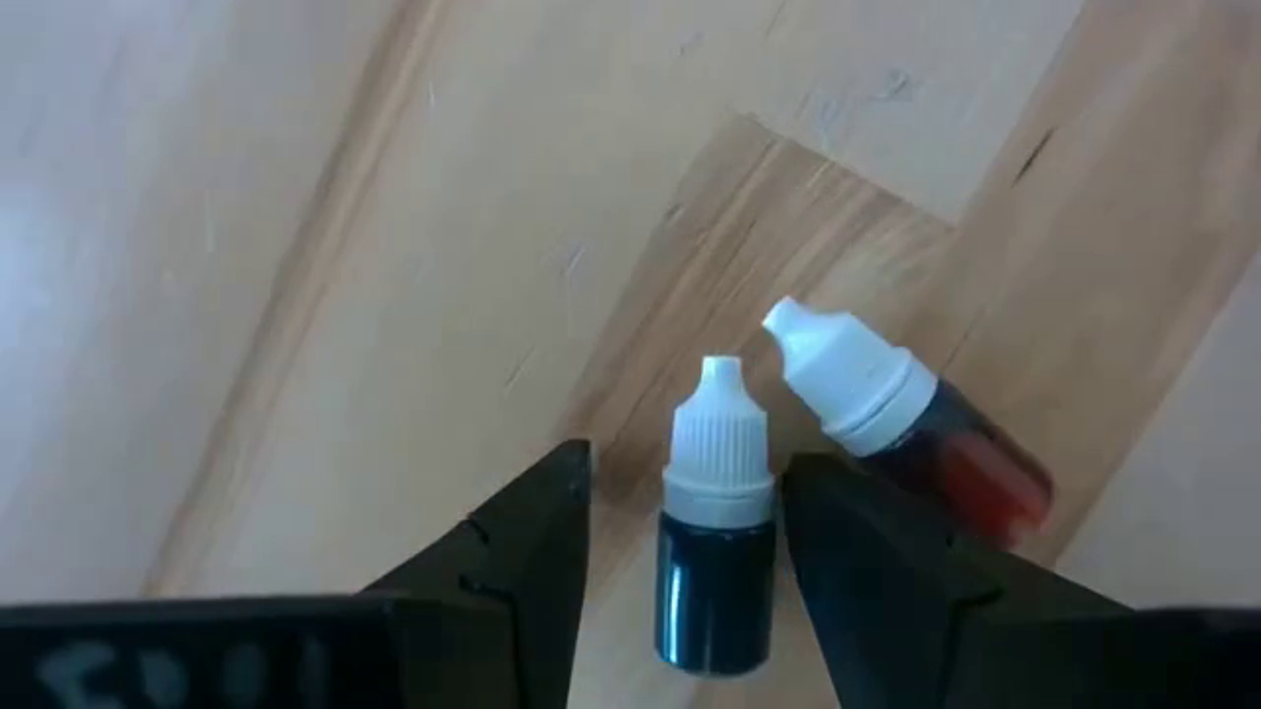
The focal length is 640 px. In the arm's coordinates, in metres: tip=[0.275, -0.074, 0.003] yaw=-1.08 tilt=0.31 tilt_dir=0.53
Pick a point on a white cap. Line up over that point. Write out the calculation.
White cap: at (856, 379)
Going straight down, the gripper lands at: (694, 471)
Offset right in the picture ≈ 0.023 m
Offset up in the picture ≈ 0.016 m
Picture right, in the arm's axes = (cos(yaw), sin(yaw)) = (cos(-1.08), sin(-1.08)) = (0.471, -0.882)
Picture up, in the arm's axes = (-sin(yaw), cos(yaw)) = (0.882, 0.471)
Move = offset right * picture right + offset up * picture up = 0.023 * (0.471, -0.882) + 0.016 * (0.882, 0.471) = (0.025, -0.013) m
Goal = tip + move = (0.275, -0.074) + (0.025, -0.013) = (0.300, -0.087) m
Length of the move = sqrt(0.025^2 + (-0.013)^2) = 0.028 m
Lined up before the move (within 0.02 m)? 0.028 >= 0.02, so no
